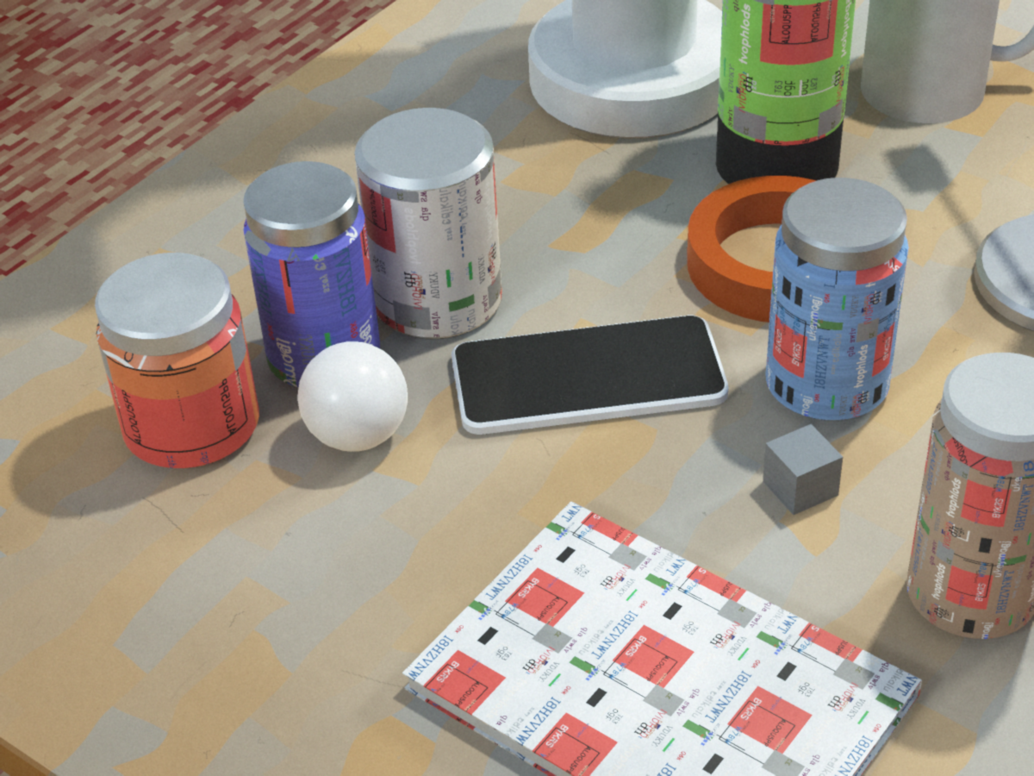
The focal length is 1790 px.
Of the book at x=653, y=668 and the phone at x=588, y=374, the more distant from the viewpoint is the phone.
The camera sees the ball at x=352, y=396 at a depth of 89.9 cm.
The spot at x=624, y=696 and the spot at x=789, y=29 differ in depth, and the closer of them is the spot at x=624, y=696.
Between the spot at x=1012, y=206 and the block at x=802, y=469, the object deeper in the scene is the spot at x=1012, y=206.
Between the spot at x=351, y=161 and the spot at x=538, y=665, the greater distance from the camera belongs to the spot at x=351, y=161.
The range from the camera to the spot at x=806, y=37 is 100.7 cm.
As far as I can tell, the spot at x=471, y=213 is 94.9 cm from the camera.
